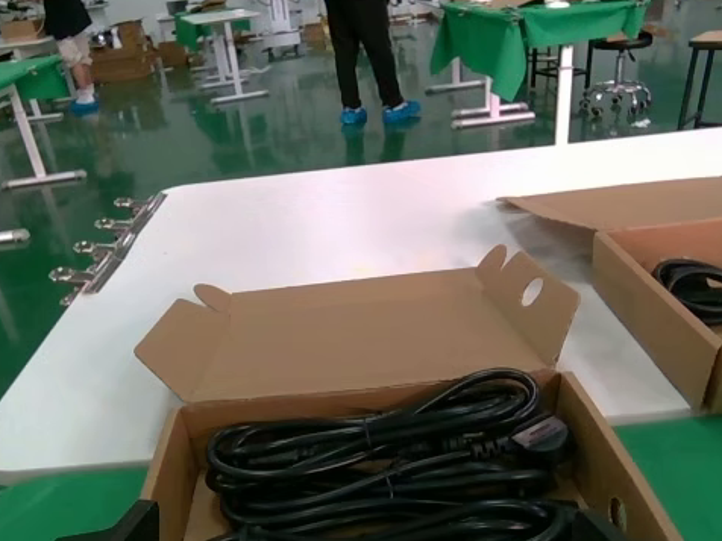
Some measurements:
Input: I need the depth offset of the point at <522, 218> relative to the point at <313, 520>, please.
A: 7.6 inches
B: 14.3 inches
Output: B
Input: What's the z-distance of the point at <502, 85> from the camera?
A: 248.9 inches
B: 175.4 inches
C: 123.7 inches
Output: C
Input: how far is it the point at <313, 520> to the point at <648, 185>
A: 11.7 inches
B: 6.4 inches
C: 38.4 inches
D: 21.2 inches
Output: D
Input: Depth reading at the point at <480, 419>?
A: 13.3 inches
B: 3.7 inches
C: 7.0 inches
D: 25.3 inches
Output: A
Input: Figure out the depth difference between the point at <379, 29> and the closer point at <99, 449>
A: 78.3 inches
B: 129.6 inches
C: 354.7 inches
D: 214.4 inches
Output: B
